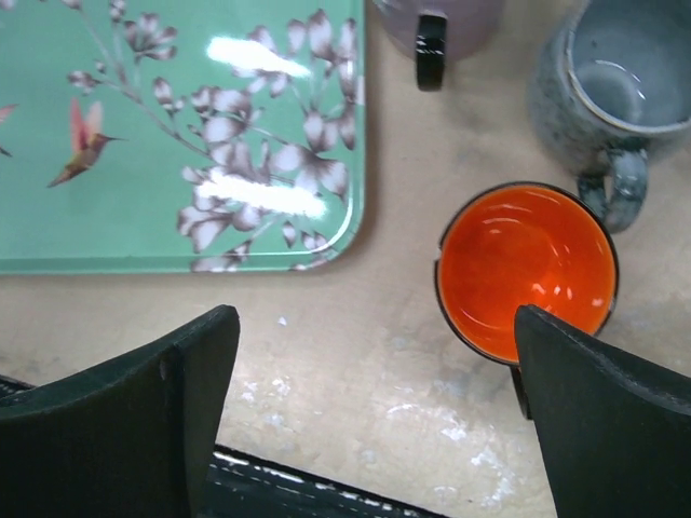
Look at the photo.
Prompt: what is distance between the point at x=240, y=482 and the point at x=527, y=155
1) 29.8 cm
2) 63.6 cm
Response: 1) 29.8 cm

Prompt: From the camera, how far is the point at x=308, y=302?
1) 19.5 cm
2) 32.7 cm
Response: 2) 32.7 cm

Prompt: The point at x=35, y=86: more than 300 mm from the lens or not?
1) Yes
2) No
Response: 1) Yes

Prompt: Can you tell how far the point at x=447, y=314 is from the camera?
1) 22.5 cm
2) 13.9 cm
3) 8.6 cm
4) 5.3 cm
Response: 1) 22.5 cm

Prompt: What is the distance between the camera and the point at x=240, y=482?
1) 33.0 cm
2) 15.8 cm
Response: 1) 33.0 cm

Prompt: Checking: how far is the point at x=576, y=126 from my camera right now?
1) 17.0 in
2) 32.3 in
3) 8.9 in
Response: 3) 8.9 in

